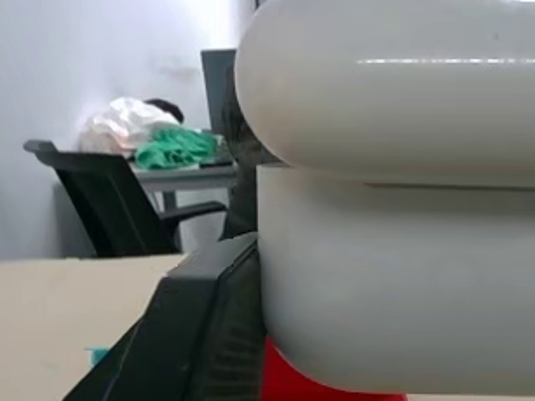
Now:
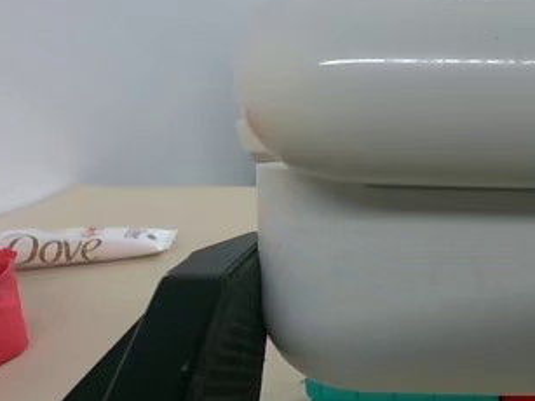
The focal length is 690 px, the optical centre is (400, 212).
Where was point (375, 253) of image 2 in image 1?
moved
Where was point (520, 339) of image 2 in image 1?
moved
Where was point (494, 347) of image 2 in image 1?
moved
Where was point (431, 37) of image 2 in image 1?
moved
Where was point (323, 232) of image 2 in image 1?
moved
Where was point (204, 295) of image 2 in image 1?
on the gripper
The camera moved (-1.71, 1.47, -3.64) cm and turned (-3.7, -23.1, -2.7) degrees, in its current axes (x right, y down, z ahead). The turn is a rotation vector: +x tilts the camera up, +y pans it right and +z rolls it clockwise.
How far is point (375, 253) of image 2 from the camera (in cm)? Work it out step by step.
Same point in image 1: it moved, so can't triangulate
Depth by eye: about 8.3 cm
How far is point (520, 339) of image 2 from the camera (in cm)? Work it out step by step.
Same point in image 1: it moved, so can't triangulate
Depth by eye: about 8.4 cm
